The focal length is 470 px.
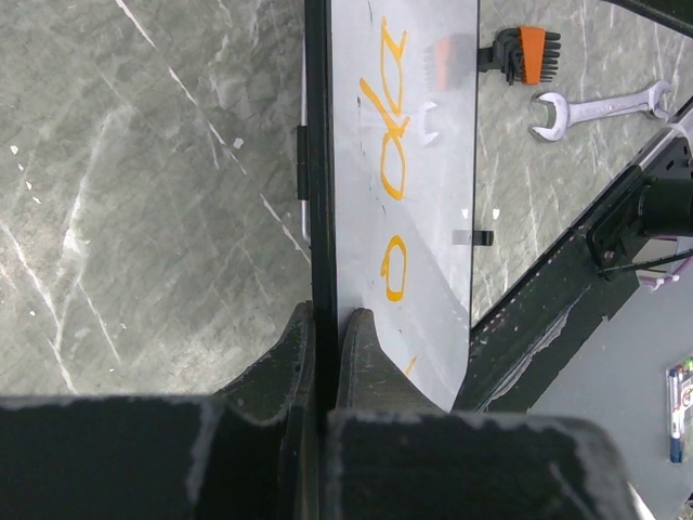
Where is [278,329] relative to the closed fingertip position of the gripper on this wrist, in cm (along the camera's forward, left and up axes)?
(20.0, 4.8, -3.4)

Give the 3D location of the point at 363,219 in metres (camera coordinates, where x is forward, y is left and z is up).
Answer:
(0.149, -0.005, 0.013)

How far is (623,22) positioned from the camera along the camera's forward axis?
483 millimetres

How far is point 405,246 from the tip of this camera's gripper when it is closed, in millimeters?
57

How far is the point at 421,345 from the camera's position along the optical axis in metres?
0.22

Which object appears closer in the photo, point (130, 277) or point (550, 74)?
point (130, 277)

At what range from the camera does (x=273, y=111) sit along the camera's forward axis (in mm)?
328

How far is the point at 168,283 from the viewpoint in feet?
1.02

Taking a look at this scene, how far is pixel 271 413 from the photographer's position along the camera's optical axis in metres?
0.07

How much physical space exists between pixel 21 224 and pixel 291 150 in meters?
0.17

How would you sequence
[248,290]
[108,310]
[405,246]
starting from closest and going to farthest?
[405,246]
[108,310]
[248,290]

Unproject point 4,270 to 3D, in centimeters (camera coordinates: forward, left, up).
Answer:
(27.0, 19.6, -0.6)

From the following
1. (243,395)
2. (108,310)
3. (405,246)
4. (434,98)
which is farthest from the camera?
(108,310)

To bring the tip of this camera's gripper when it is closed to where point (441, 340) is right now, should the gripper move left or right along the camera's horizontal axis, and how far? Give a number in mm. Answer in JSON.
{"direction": "right", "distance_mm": 52}

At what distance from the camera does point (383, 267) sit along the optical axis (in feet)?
0.56

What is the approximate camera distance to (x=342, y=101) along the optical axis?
128mm

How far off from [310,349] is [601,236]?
1.575 feet

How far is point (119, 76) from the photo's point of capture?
0.932 feet

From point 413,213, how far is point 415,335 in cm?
5.6

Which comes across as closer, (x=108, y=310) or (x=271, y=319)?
(x=108, y=310)

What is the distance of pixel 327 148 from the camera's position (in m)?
0.12

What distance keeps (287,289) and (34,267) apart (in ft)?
0.52

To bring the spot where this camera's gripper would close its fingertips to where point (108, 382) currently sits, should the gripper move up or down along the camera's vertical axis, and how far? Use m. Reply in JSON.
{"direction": "down", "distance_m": 0.061}

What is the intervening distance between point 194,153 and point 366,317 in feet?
0.73

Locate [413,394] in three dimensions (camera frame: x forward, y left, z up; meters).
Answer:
(0.082, -0.012, -0.024)

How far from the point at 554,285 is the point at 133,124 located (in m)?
0.41
